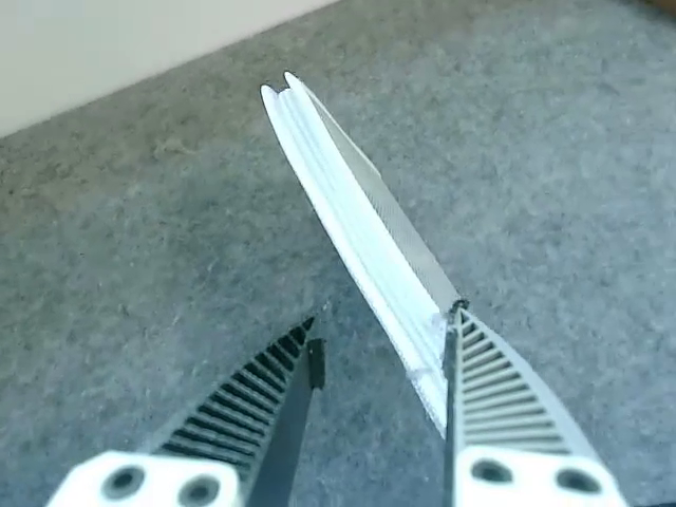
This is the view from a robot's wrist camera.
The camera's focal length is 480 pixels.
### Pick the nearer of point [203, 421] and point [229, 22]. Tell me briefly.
That's point [203, 421].

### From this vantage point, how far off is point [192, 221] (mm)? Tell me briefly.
About 331 millimeters.

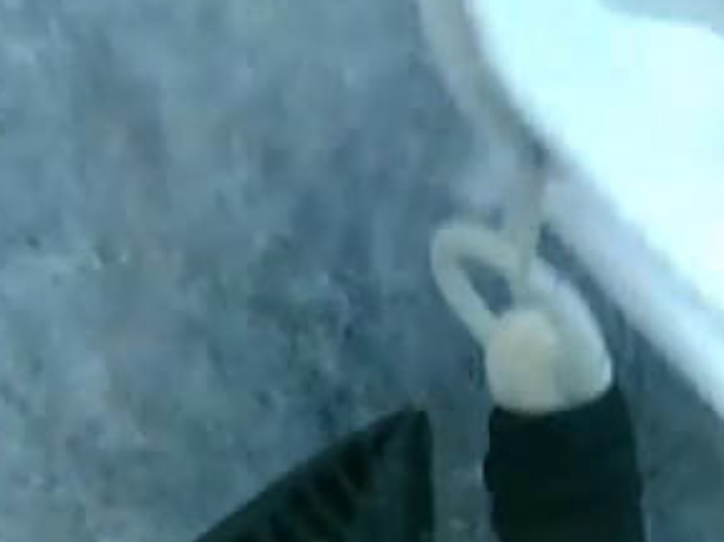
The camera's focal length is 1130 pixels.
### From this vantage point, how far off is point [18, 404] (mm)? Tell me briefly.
About 161 millimeters.

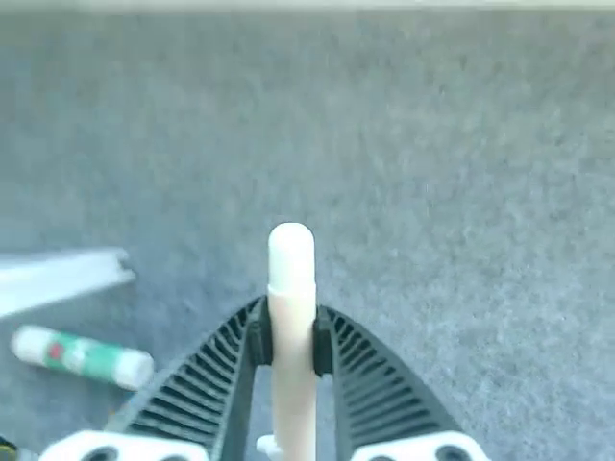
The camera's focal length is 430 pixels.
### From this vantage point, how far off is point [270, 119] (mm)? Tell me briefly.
About 347 millimeters.

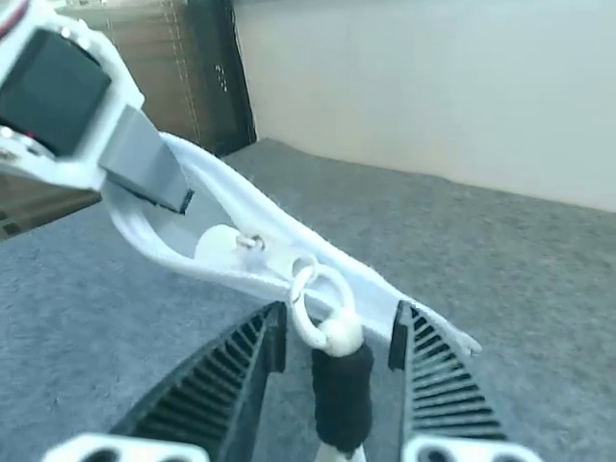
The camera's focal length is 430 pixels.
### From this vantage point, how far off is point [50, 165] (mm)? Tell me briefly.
About 143 millimeters.

